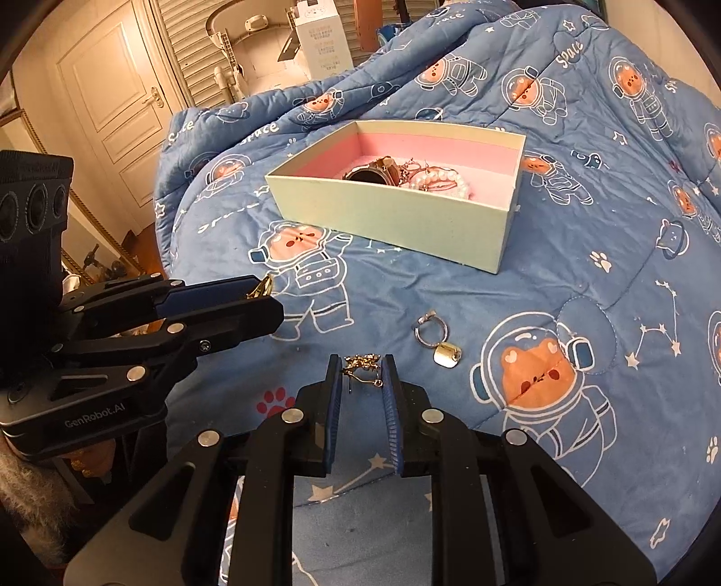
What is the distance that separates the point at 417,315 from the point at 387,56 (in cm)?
45.2

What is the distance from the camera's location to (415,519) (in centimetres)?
8.9

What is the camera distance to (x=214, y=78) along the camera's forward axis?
92.9cm

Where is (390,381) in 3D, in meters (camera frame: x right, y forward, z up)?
(0.012, 0.102, -0.034)

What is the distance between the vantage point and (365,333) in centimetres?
15.8

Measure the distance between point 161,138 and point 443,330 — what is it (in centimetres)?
240.2

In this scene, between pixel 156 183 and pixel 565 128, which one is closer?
pixel 565 128

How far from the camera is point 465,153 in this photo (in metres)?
0.25

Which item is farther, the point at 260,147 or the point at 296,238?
the point at 260,147

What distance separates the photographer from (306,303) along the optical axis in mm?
179

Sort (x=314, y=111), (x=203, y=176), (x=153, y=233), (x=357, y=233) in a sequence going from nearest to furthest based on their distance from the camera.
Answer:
(x=357, y=233), (x=203, y=176), (x=314, y=111), (x=153, y=233)

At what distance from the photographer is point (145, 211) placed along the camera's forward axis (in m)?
1.82

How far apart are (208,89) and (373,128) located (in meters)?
1.42

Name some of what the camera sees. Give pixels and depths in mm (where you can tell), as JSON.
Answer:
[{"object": "small gold charm", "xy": [447, 355], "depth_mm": 141}, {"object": "small gold earring", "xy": [362, 369], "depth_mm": 138}, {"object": "white door", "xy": [117, 90]}, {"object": "white carton", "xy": [322, 40]}, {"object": "silver ring", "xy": [431, 331]}]

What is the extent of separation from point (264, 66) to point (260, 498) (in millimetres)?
1625

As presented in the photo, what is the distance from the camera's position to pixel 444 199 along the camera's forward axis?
14.7 centimetres

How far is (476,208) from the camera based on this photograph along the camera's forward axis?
139mm

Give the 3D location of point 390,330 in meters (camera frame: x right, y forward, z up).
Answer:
(0.017, 0.157, -0.022)
